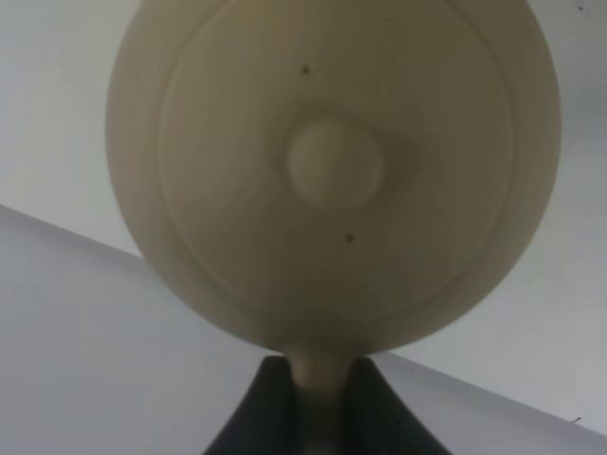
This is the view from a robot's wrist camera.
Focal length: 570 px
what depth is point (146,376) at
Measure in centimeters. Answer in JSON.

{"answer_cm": 31.6}

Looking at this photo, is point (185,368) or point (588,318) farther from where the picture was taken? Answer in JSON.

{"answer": "point (185,368)"}

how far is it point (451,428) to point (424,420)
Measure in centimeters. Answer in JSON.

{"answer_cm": 1.7}

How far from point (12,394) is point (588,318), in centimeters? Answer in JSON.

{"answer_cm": 29.0}

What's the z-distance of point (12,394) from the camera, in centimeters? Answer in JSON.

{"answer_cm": 30.4}

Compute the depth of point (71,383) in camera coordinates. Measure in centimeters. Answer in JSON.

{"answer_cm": 31.0}

